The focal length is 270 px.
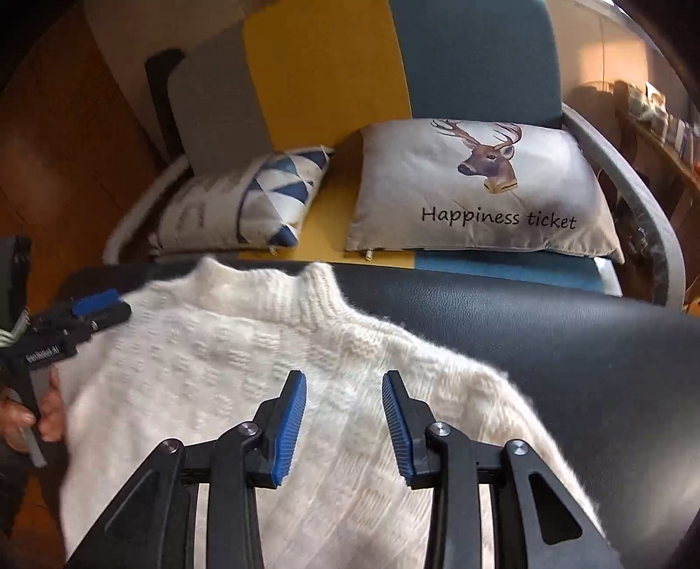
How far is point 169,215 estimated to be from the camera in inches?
22.55

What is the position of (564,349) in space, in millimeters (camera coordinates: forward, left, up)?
(134, -148, -30)

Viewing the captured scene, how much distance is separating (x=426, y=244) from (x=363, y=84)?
411 millimetres

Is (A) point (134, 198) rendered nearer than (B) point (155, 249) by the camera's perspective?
No

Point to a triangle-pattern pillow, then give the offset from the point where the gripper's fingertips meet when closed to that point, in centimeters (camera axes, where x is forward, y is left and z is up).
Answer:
(244,201), offset (36.5, 20.5, 24.9)

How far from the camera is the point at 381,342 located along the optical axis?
154 mm

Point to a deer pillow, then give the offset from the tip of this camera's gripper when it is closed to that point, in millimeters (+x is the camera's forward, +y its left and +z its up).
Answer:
(481,188), offset (231, -216, 222)

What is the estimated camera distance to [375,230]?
1.456 ft

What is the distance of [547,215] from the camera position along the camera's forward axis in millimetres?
326

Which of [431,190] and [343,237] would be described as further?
[343,237]

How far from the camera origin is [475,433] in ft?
0.356

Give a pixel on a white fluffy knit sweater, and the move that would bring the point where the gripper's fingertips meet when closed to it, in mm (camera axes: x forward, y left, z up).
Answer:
[210, 371], offset (38, 95, -10)

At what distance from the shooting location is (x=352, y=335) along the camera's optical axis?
157mm

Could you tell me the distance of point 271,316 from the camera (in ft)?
0.585

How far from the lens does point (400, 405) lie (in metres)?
0.088

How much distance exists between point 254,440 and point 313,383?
83 millimetres

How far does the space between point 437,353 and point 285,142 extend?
0.706 meters

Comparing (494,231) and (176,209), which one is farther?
(176,209)

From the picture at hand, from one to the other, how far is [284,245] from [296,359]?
37.1cm

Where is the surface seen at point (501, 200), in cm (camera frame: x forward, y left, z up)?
(35.1, -24.9, 16.6)
